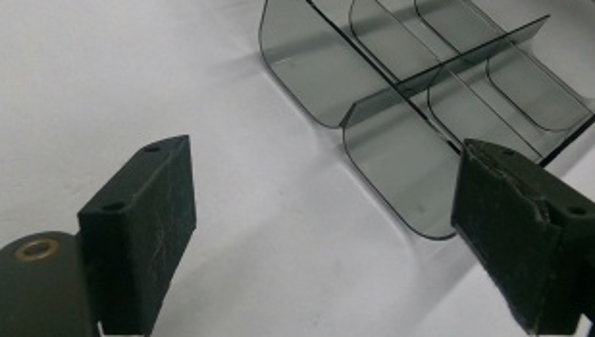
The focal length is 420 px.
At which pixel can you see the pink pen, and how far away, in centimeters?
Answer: Not in frame.
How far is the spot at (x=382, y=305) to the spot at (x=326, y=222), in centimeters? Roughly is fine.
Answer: About 4cm.
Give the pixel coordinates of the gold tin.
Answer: Gold tin not found.
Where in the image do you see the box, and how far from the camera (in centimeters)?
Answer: (x=459, y=72), 23cm
